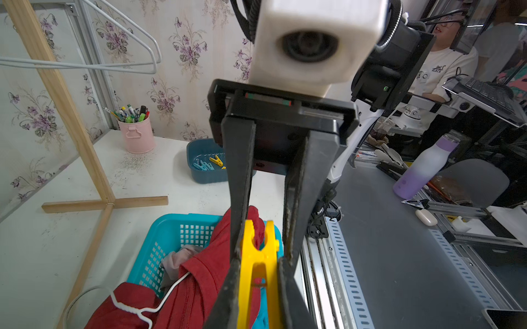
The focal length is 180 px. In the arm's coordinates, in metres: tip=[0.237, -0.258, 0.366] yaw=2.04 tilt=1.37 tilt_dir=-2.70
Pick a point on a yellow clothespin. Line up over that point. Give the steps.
Yellow clothespin: pixel (258, 261)
Going straight down, the gripper lands at: (260, 266)
Error right in the picture ≈ -0.001 m
Error up in the picture ≈ 0.000 m
Picture right, in the arm's axes = (cos(yaw), sin(yaw)) = (cos(2.04), sin(2.04)) = (-0.452, 0.892)
Picture up, in the arm's axes = (-sin(yaw), cos(yaw)) = (-0.892, -0.452)
Move = error right × picture right + error up × picture up = -0.001 × (-0.452, 0.892) + 0.000 × (-0.892, -0.452) = (0.000, -0.001) m
Target = tip + move = (0.237, -0.258) + (0.000, -0.001) = (0.237, -0.259) m
Length of the move = √(0.000² + (-0.001)²) = 0.001 m
Lined up before moving (within 0.02 m)? 0.001 < 0.02, so yes
